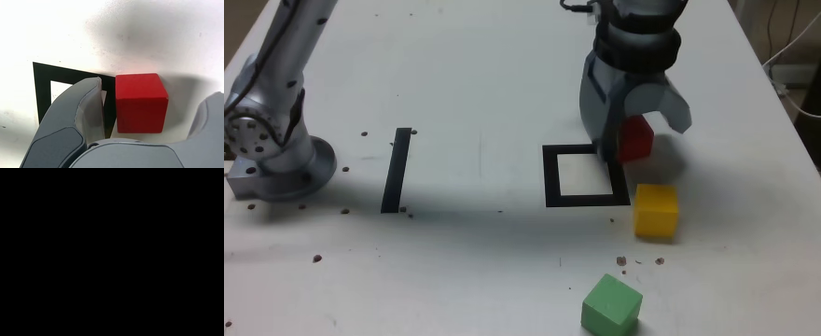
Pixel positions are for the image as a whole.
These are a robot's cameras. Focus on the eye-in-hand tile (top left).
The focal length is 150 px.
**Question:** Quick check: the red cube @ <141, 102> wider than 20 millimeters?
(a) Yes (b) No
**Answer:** a

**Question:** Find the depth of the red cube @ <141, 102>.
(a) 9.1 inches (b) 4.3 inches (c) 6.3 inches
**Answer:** b

